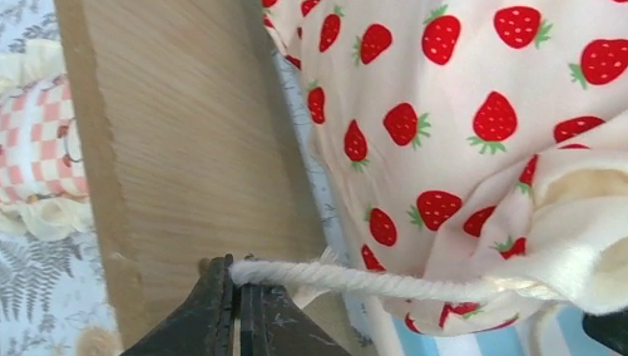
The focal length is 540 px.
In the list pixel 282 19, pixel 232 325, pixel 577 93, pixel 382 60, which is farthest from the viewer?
pixel 282 19

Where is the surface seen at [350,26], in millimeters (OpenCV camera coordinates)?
(15, -65, 239)

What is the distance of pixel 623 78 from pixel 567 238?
0.070 metres

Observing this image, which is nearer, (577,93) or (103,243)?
(103,243)

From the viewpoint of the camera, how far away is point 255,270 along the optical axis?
0.125m

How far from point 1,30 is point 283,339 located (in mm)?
605

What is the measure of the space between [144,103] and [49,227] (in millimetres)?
305

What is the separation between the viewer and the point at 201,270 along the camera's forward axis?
0.191m

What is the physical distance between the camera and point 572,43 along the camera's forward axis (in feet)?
0.657

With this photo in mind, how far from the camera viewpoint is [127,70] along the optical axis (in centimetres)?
18.8

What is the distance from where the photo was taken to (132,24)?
204 millimetres

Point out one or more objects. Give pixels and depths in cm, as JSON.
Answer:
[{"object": "blanket", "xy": [523, 47], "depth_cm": 20.4}, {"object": "pet bed", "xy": [184, 122], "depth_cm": 21.7}]

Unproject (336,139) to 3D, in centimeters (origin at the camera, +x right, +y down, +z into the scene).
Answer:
(0.9, -1.7, 24.7)

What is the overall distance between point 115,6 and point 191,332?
0.496 feet

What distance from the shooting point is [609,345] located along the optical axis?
0.575 feet

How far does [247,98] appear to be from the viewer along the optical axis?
29.9cm

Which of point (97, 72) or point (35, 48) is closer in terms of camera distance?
point (97, 72)

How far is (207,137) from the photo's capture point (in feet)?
0.763
